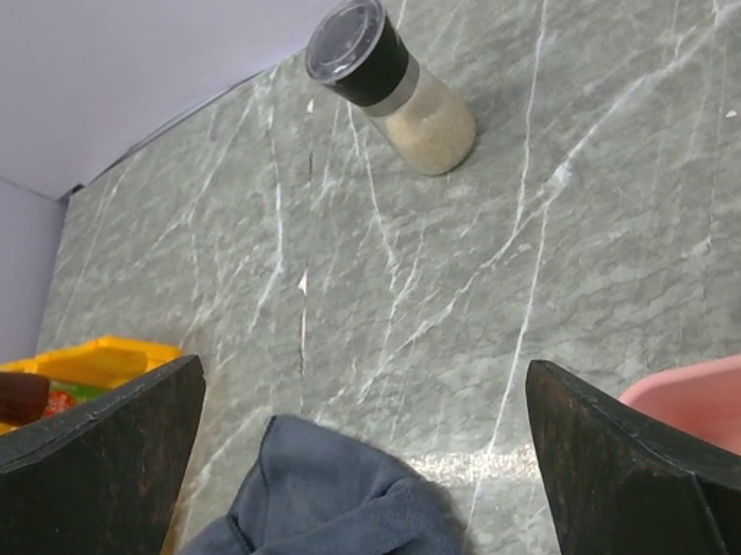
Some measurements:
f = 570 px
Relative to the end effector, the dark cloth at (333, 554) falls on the left.
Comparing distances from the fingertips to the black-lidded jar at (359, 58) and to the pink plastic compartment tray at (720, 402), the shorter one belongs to the pink plastic compartment tray.
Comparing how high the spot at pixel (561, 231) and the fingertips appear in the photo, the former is higher.
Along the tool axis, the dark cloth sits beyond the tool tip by 2.6 cm.
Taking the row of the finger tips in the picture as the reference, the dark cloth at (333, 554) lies below it.
